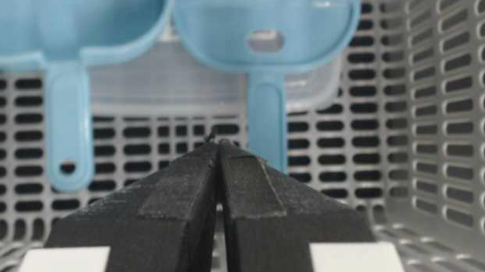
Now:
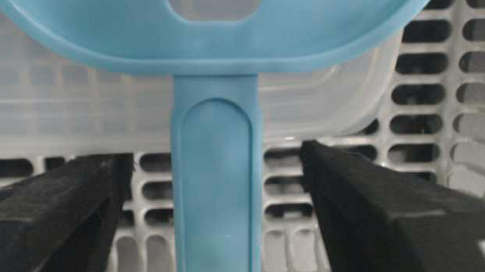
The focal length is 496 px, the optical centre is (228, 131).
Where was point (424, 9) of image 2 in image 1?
[361, 80]
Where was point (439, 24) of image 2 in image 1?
[370, 88]
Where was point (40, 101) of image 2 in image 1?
[190, 90]
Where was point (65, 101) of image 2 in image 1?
[200, 90]
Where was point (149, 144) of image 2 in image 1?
[236, 109]
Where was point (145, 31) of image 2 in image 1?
[239, 56]
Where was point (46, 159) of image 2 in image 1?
[159, 161]
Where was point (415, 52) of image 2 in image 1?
[359, 101]
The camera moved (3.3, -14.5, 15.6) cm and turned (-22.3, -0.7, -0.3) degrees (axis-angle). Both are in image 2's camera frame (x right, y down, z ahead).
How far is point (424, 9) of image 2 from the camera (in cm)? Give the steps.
Match in image 1: (361, 80)
Lens distortion: small
With the camera's turn undone = (361, 80) rotated by (22.3, 0.7, 0.3) degrees = (386, -134)
Shift in y = -134 - 9 = -143 px
Pixels from centre = -134 - 131 = -265 px
Depth = (focal length * move down - pixels from centre * move ahead) / shift = (496 * (-14.5) - (-265) * 15.6) / (-143) = (-7192 - (-4134)) / (-143) = -3058 / (-143) = 21.4 cm
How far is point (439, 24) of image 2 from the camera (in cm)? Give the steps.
Match in image 1: (370, 88)
Lens distortion: small
With the camera's turn undone = (370, 88) rotated by (22.3, 0.7, 0.3) degrees = (395, -124)
Shift in y = -124 - 24 = -148 px
Pixels from centre = -124 - 131 = -255 px
Depth = (focal length * move down - pixels from centre * move ahead) / shift = (496 * (-14.5) - (-255) * 15.6) / (-148) = (-7192 - (-3978)) / (-148) = -3214 / (-148) = 21.7 cm
